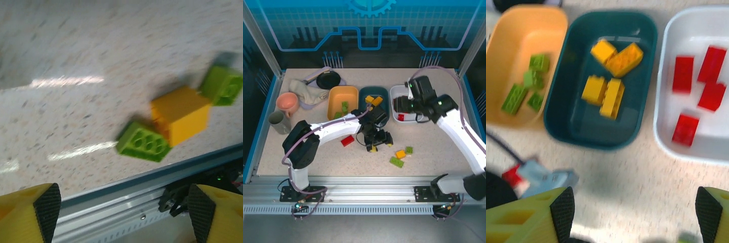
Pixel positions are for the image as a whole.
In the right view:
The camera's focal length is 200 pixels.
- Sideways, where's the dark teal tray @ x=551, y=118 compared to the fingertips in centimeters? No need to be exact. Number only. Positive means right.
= -14
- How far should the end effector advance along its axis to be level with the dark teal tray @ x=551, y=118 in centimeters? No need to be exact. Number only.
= 24
